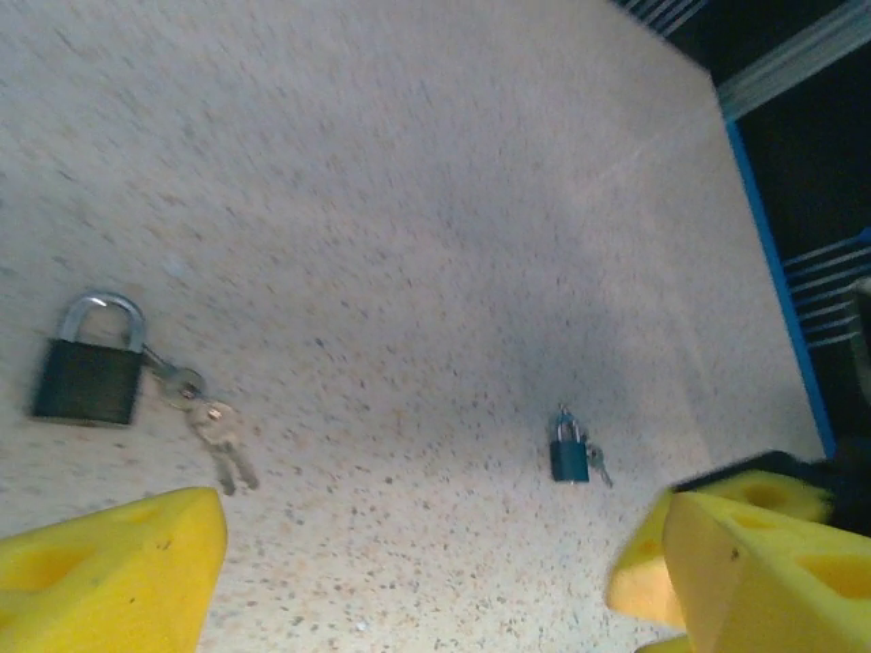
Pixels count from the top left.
To guide a person at the camera from the small padlock at (569, 468) to the dark padlock at (89, 381), do I say go left or right?
left
First claim: the dark padlock at (89, 381) is closer to the camera than the small padlock at (569, 468). Second claim: the small padlock at (569, 468) is closer to the camera than the dark padlock at (89, 381). Which should be rejected, the first claim or the second claim?
the second claim
For the small padlock at (569, 468) to have a smaller x coordinate than the dark padlock at (89, 381), which way must the x-axis increase across the image: right or left?
left
If a function returns true when its first argument is farther from the camera, does `check(the dark padlock at (89, 381), the small padlock at (569, 468))` return true?
no
